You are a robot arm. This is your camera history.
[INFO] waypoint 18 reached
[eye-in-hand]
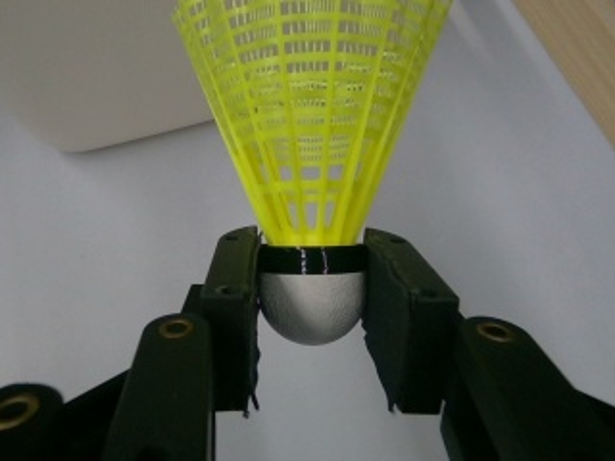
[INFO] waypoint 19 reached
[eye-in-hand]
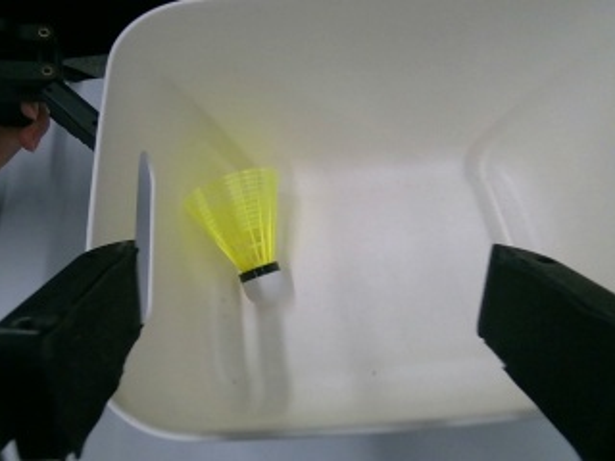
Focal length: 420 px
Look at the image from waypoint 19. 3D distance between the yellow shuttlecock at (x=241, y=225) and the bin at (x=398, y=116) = 12.7 cm
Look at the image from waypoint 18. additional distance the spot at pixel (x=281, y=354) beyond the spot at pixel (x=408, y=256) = 13.0 cm
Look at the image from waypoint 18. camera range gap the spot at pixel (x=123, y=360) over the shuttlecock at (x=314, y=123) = 12.7 cm
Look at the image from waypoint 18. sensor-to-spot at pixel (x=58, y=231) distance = 23.9 cm
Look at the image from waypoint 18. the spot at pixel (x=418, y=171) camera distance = 26.5 cm
